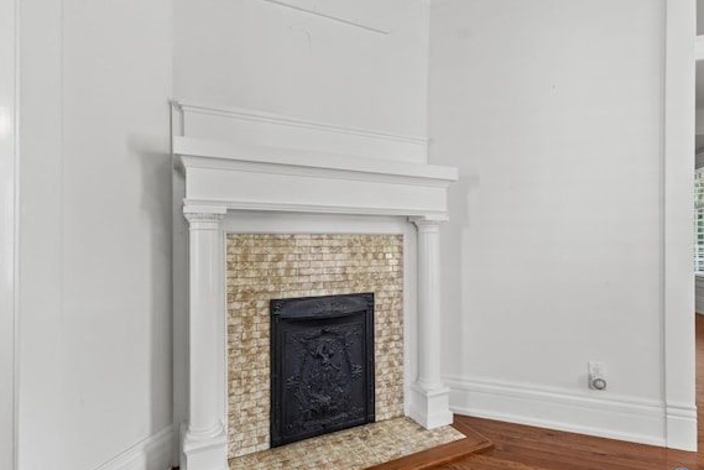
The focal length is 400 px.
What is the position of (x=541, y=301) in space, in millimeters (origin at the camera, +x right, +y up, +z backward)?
(1184, -413, -2507)

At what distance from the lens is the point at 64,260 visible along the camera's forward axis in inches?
58.2

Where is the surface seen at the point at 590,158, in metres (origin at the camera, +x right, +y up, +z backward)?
(1.44, 0.46, -2.41)

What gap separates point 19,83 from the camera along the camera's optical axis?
4.32 ft

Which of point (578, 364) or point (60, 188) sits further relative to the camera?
point (578, 364)

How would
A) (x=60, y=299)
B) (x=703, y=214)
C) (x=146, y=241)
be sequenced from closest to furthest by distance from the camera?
(x=60, y=299)
(x=146, y=241)
(x=703, y=214)

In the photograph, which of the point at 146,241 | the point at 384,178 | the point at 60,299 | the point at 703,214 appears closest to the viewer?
the point at 60,299

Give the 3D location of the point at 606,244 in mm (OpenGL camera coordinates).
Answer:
(1517, -54, -2382)

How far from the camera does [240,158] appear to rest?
71.8 inches

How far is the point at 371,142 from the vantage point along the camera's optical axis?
2.48 metres

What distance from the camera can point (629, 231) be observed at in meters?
2.34

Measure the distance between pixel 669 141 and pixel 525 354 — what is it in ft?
4.84

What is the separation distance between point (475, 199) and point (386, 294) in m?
0.87

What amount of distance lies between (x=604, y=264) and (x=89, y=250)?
2.67 metres

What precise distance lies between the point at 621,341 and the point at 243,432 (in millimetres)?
2190

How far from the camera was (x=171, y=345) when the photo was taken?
2.02 m

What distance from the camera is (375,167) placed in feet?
7.11

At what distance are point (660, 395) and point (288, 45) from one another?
2.91 m

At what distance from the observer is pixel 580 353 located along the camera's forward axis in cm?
243

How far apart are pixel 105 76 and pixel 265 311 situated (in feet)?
4.24

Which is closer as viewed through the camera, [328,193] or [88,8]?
[88,8]

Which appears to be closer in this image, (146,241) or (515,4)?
(146,241)

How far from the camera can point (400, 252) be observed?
252 centimetres
